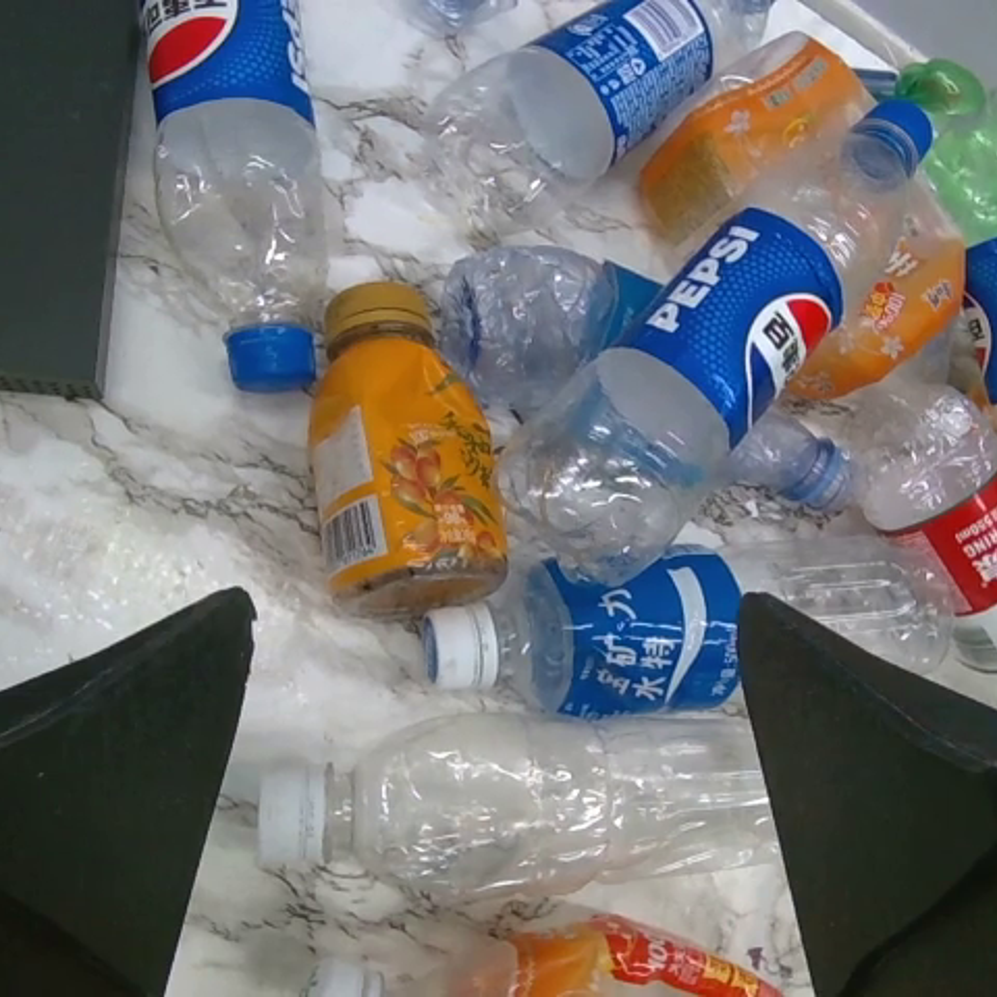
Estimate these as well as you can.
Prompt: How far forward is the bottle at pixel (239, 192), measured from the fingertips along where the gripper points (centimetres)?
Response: 18.4 centimetres

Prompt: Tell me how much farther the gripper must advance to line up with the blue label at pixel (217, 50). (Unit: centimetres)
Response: 21.6 centimetres

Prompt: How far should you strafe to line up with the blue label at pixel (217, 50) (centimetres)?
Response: Left 10.0 centimetres

